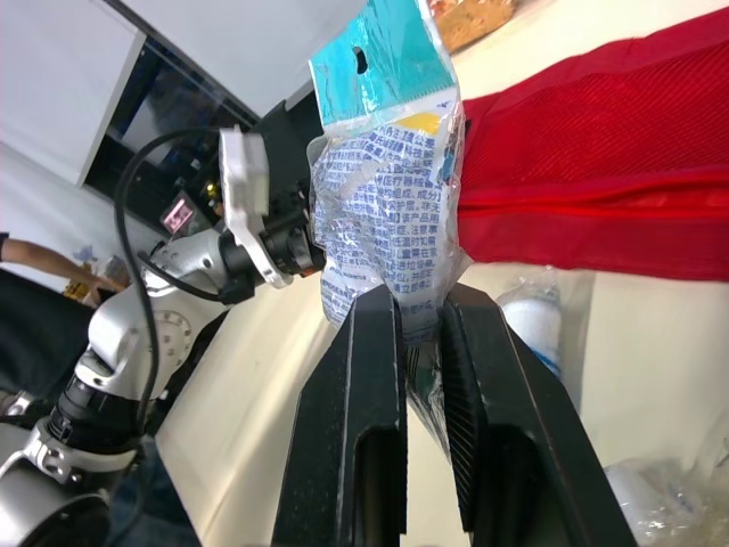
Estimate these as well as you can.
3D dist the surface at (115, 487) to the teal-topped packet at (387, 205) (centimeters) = 34
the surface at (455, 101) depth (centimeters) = 9
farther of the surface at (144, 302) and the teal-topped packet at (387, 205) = surface at (144, 302)
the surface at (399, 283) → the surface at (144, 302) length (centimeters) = 25
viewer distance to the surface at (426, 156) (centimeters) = 8
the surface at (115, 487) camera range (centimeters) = 32
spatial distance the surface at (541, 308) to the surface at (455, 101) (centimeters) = 17
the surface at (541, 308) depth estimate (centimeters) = 23
